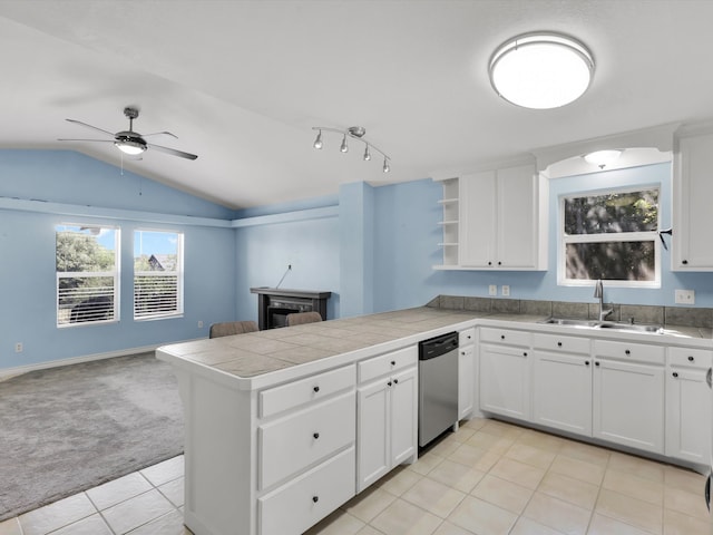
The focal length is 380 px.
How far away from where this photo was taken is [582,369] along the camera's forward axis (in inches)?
113

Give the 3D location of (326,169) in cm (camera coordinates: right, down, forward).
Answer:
(-36, -119, 459)

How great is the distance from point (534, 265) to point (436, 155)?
54.0 inches

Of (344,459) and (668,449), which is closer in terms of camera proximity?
(344,459)

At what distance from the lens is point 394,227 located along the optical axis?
15.0 feet

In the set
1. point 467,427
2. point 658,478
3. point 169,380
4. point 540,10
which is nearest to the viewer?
point 540,10

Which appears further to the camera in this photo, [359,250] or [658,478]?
[359,250]

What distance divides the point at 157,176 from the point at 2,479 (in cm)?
474

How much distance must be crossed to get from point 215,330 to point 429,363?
154 centimetres

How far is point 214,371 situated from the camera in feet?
5.59

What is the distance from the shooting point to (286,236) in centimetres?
633

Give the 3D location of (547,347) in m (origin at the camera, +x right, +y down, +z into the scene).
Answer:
(1.53, 0.64, 3.01)

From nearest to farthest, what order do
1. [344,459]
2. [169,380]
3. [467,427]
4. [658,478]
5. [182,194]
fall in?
[344,459], [658,478], [467,427], [169,380], [182,194]

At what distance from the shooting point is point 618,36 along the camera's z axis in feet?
5.84

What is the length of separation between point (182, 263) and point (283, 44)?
5.48 meters

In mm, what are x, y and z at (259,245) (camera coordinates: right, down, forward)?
(-1765, -393, 6793)

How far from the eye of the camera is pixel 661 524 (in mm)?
1996

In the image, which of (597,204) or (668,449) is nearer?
(668,449)

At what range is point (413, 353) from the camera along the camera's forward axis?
2621mm

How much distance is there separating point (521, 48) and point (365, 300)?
3235 millimetres

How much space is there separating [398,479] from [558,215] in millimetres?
2743

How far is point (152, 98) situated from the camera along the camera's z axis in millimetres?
3607

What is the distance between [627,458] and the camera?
269 centimetres
